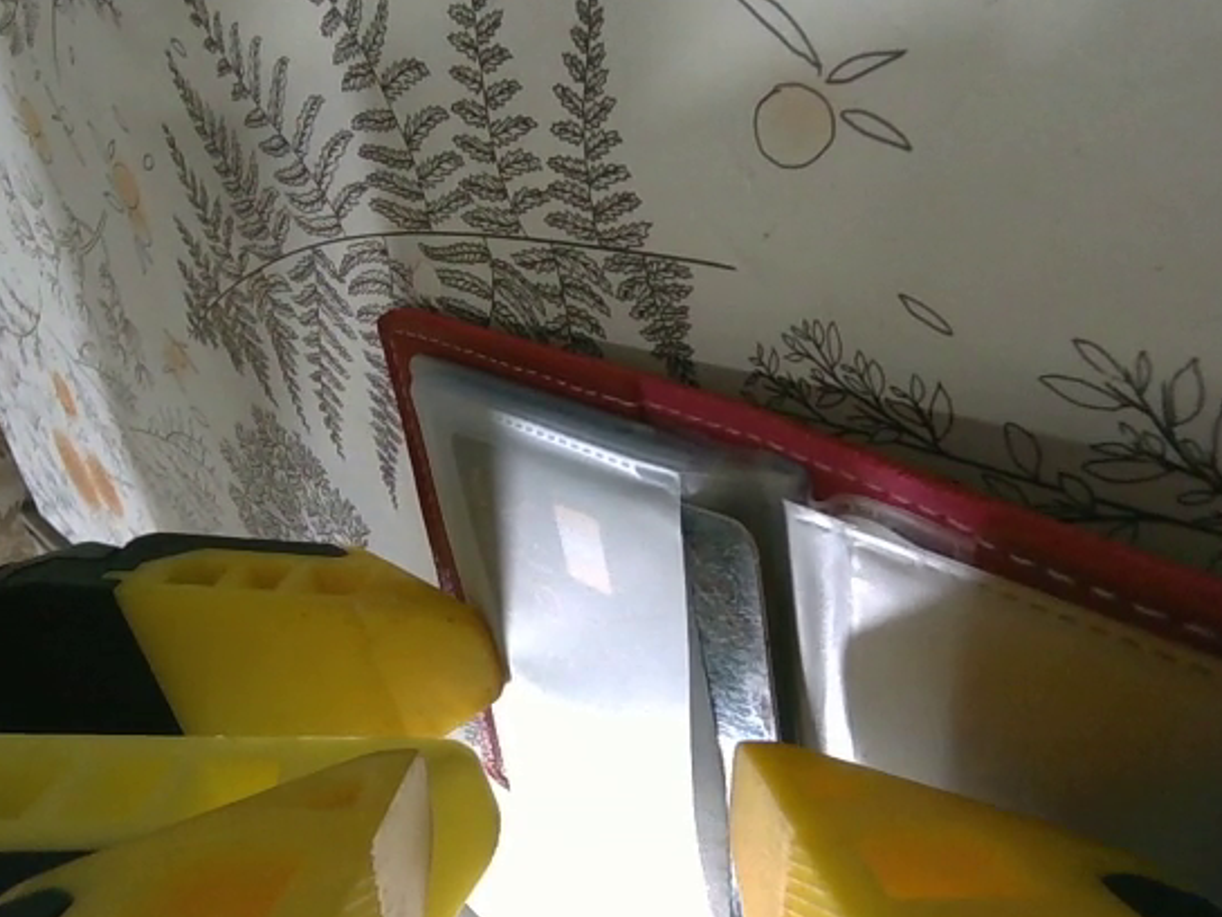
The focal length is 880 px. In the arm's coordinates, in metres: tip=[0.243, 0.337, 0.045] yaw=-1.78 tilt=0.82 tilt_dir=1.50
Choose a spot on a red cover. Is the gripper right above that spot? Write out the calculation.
Red cover: at (1180, 603)
Where the gripper would land: (740, 654)
Gap right in the picture ~ 0.040 m
Gap up in the picture ~ 0.030 m
Picture right, in the arm's axes = (cos(yaw), sin(yaw)) = (cos(-1.78), sin(-1.78)) = (-0.208, -0.978)
Picture up, in the arm's axes = (-sin(yaw), cos(yaw)) = (0.978, -0.208)
Move = gap right * picture right + gap up * picture up = 0.040 * (-0.208, -0.978) + 0.030 * (0.978, -0.208) = (0.021, -0.045) m
Target = tip + move = (0.243, 0.337) + (0.021, -0.045) = (0.264, 0.292) m
Length of the move = sqrt(0.021**2 + (-0.045)**2) = 0.050 m
Lined up (within 0.02 m)? 0.050 >= 0.02, so no
